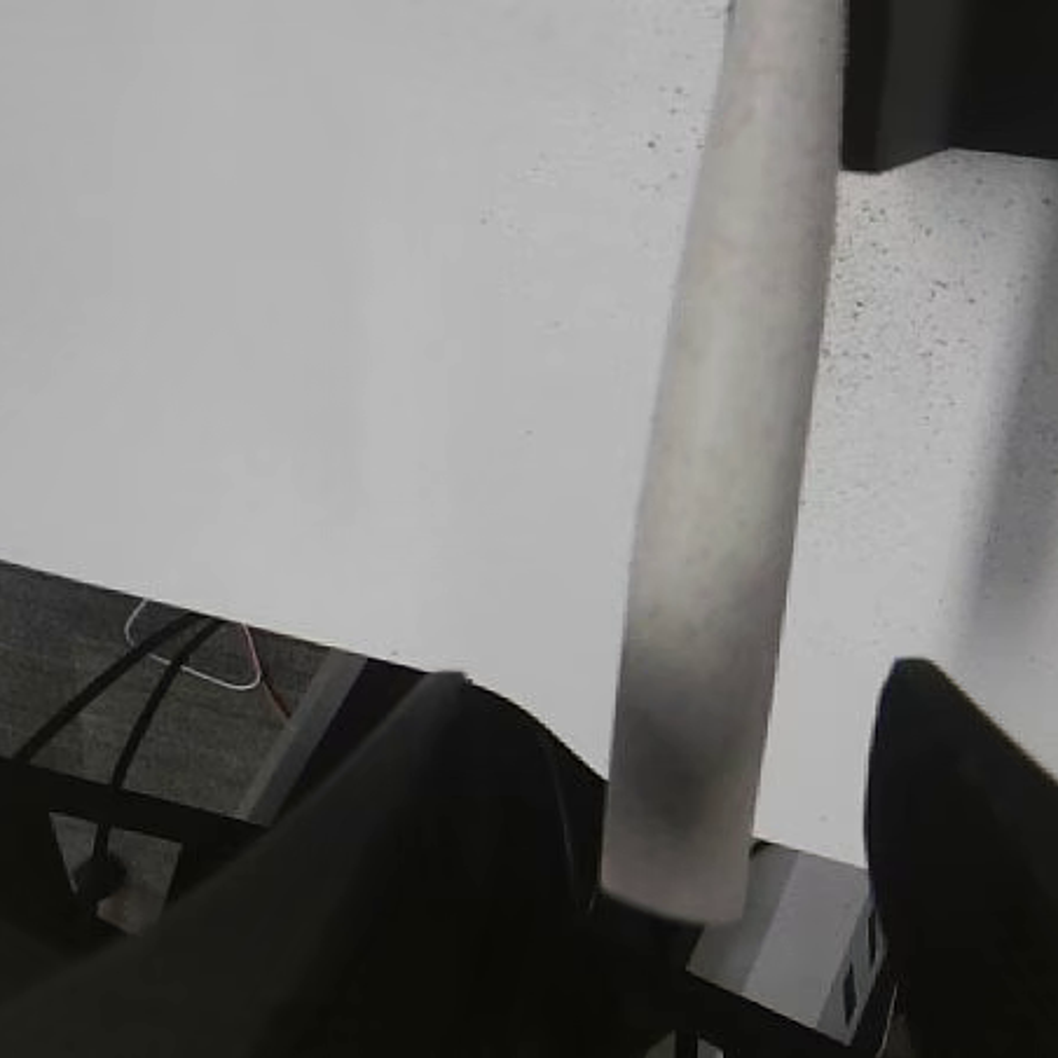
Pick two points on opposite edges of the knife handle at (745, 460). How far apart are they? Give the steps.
Actual span: about 1.8 cm
Opposite edges: (649, 447), (803, 468)
Span in the image = sqrt((803 - 649)^2 + (468 - 447)^2) = 155 px
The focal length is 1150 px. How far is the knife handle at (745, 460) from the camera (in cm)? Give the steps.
Depth = focal length * actual span / span in the image = 1150 * 1.8 / 155 = 13.4 cm
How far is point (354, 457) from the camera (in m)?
0.317
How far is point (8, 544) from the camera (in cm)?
37.0
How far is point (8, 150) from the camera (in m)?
0.318
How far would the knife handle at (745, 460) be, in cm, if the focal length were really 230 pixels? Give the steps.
Depth = focal length * actual span / span in the image = 230 * 1.8 / 155 = 2.7 cm
